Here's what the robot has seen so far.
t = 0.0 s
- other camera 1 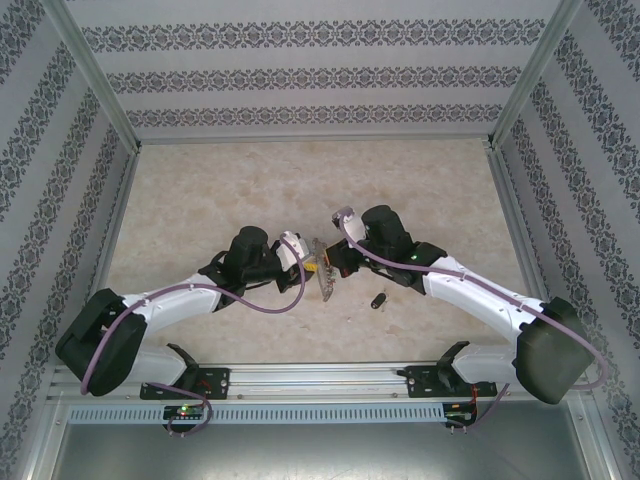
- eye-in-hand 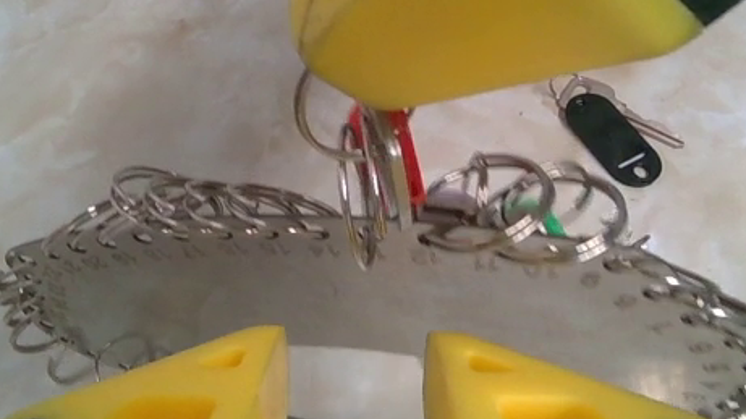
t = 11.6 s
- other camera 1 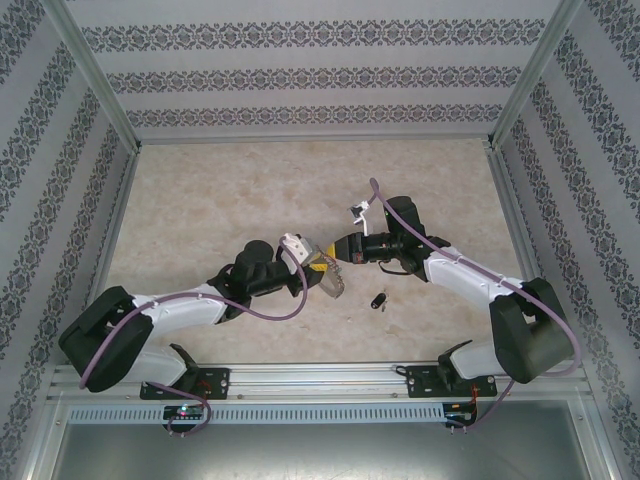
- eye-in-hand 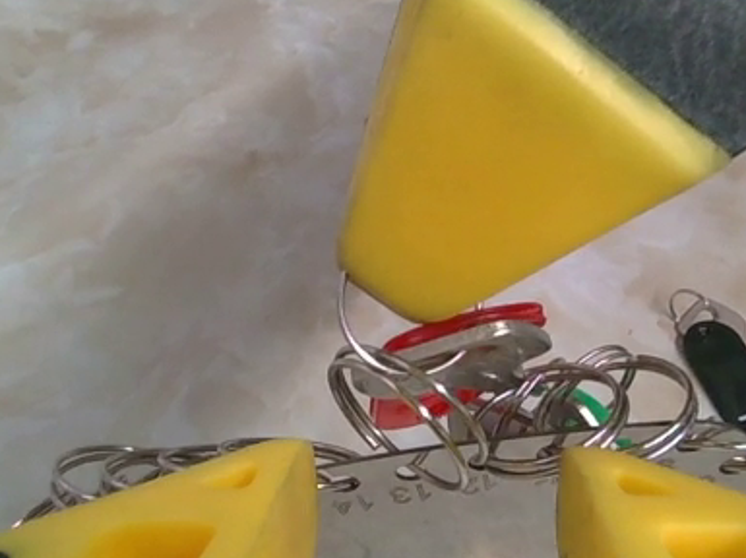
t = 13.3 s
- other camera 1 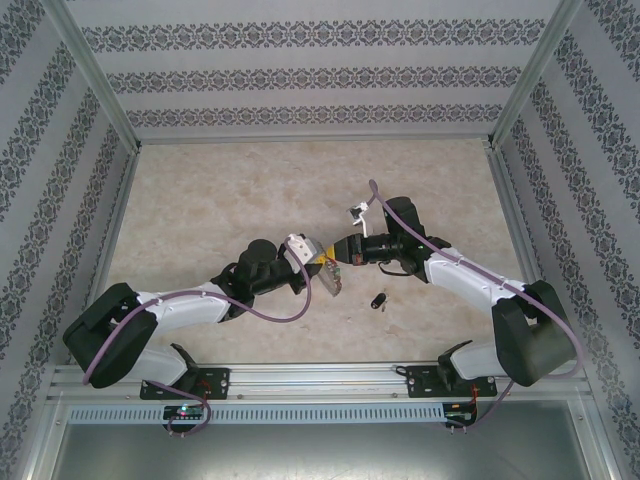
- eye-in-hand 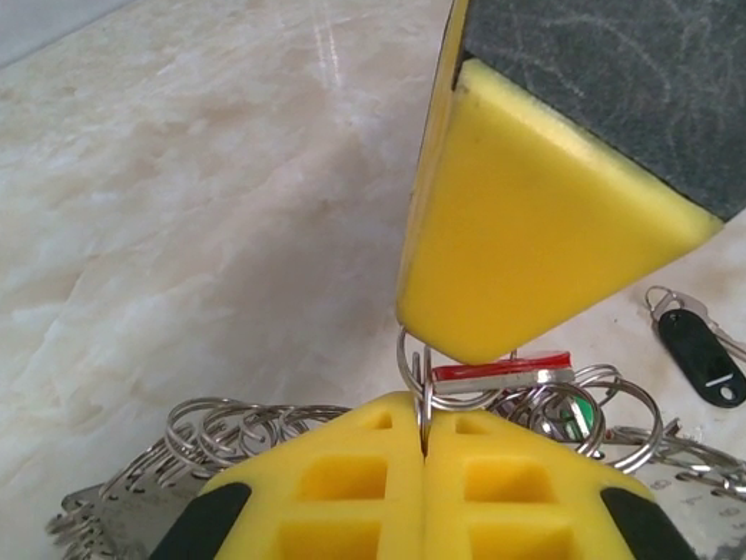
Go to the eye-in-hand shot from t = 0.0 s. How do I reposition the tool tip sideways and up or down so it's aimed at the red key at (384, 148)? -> Right 0.4cm, then up 2.9cm.
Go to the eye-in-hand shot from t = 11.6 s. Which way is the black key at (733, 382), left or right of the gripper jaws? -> Right.
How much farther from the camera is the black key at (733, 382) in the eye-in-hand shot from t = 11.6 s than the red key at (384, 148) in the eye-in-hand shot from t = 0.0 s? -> 16.5cm.
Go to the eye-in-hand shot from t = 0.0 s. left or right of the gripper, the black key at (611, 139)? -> Right.
